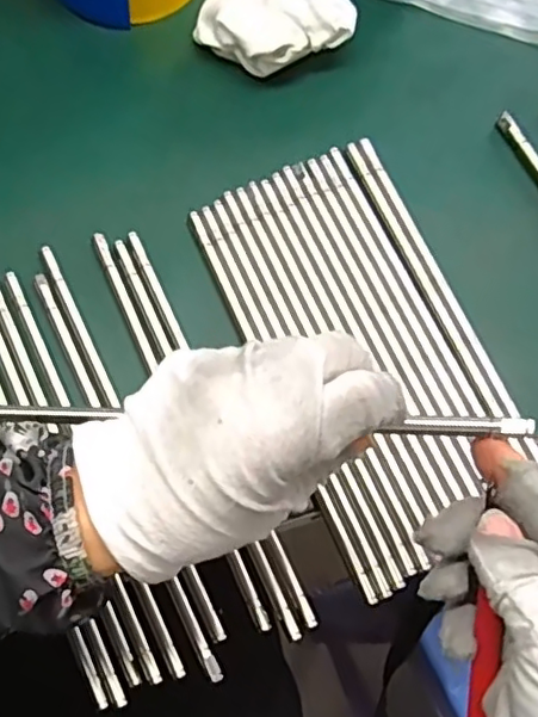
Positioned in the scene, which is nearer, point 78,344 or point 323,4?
point 78,344

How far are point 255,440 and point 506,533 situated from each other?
3.95 inches

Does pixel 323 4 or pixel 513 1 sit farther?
pixel 513 1

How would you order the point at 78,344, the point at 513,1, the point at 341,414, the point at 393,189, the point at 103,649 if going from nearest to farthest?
the point at 341,414 → the point at 103,649 → the point at 78,344 → the point at 393,189 → the point at 513,1

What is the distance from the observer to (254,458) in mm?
232

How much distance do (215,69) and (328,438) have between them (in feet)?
1.077

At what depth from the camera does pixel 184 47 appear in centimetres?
49.1

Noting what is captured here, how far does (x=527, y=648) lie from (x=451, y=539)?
0.048m

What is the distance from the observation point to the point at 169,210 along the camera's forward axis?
1.418 feet

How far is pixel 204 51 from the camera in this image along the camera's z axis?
1.598 feet

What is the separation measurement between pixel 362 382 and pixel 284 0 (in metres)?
0.315

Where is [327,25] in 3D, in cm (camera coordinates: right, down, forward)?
(3.4, -20.0, 46.2)

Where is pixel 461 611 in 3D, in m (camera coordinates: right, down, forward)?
(0.077, 0.102, 0.282)

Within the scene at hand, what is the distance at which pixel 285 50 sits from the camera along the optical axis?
45.7cm

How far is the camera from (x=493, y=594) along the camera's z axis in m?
0.251

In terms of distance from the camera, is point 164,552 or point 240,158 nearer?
point 164,552

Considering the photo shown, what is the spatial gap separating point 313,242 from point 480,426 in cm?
18.8

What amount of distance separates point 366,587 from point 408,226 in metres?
0.214

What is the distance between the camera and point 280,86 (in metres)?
0.478

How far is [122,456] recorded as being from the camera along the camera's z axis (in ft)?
0.821

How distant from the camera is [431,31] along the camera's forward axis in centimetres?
50.1

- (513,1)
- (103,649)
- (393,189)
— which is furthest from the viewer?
(513,1)

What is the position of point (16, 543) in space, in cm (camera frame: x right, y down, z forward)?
(-8.6, 6.3, 23.1)
